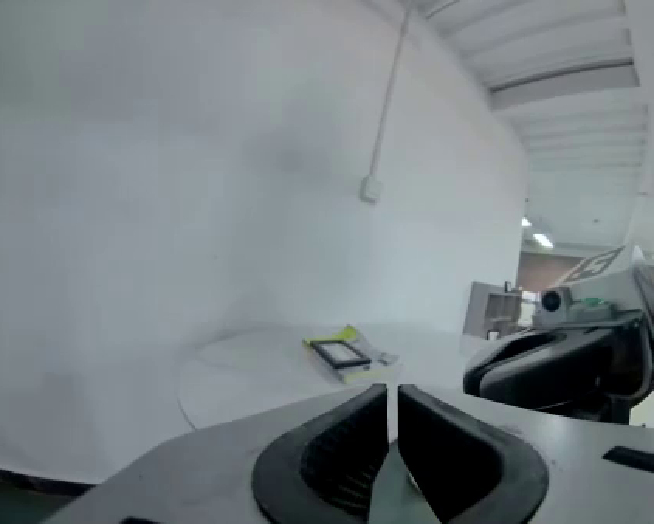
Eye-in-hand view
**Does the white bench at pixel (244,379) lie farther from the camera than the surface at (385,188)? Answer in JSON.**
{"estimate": false}

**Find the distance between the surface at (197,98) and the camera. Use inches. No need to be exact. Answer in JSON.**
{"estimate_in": 26}

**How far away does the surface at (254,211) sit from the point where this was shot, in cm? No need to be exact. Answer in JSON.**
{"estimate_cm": 78}

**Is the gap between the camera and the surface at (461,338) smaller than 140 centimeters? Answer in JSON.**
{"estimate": true}

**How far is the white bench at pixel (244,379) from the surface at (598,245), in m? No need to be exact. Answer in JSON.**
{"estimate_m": 6.41}

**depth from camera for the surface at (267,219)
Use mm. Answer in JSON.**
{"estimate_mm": 803}

